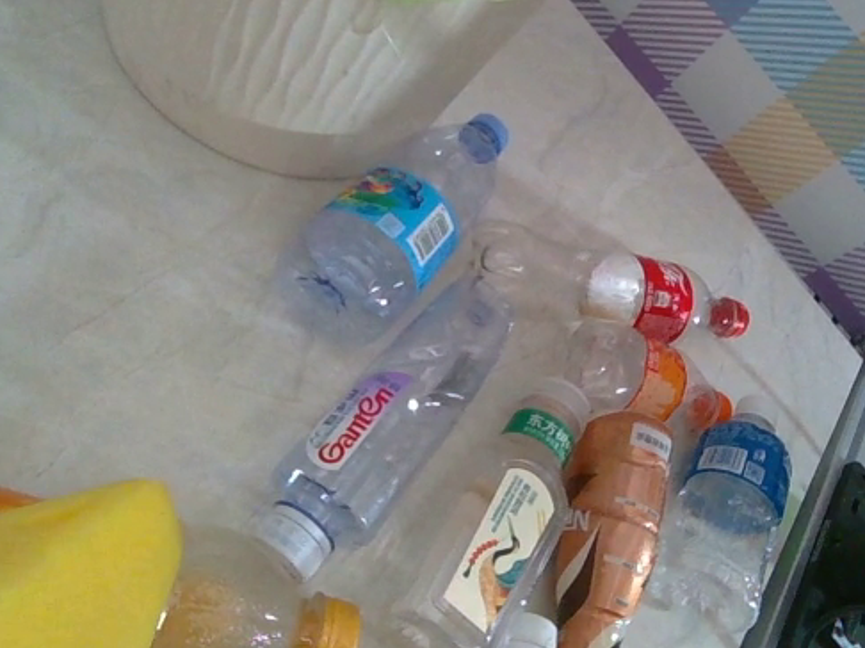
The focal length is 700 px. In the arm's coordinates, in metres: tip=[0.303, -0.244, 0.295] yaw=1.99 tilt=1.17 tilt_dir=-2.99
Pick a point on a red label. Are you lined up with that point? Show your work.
Red label: pixel (666, 310)
Going straight down, the gripper lands: below the picture
Offset right in the picture ≈ 0.248 m
Offset up in the picture ≈ 0.225 m
Picture right, in the arm's axes = (cos(yaw), sin(yaw)) = (cos(1.99), sin(1.99)) = (-0.407, 0.913)
Picture up, in the arm's axes = (-sin(yaw), cos(yaw)) = (-0.913, -0.407)
Move = offset right × picture right + offset up × picture up = 0.248 × (-0.407, 0.913) + 0.225 × (-0.913, -0.407) = (-0.306, 0.135) m
Goal = tip + move = (0.303, -0.244) + (-0.306, 0.135) = (-0.003, -0.109) m
Length of the move = √((-0.306)² + 0.135²) = 0.334 m
Lined up (within 0.02 m)? 0.334 ≥ 0.02, so no
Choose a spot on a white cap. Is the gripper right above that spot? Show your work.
White cap: pixel (287, 529)
Going straight down, the gripper lands: below the picture
Offset right in the picture ≈ 0.028 m
Offset up in the picture ≈ 0.054 m
Picture right, in the arm's axes = (cos(yaw), sin(yaw)) = (cos(1.99), sin(1.99)) = (-0.407, 0.913)
Picture up, in the arm's axes = (-sin(yaw), cos(yaw)) = (-0.913, -0.407)
Move = offset right × picture right + offset up × picture up = 0.028 × (-0.407, 0.913) + 0.054 × (-0.913, -0.407) = (-0.061, 0.004) m
Goal = tip + move = (0.303, -0.244) + (-0.061, 0.004) = (0.242, -0.240) m
Length of the move = √((-0.061)² + 0.004²) = 0.061 m
Lined up (within 0.02 m)? 0.061 ≥ 0.02, so no
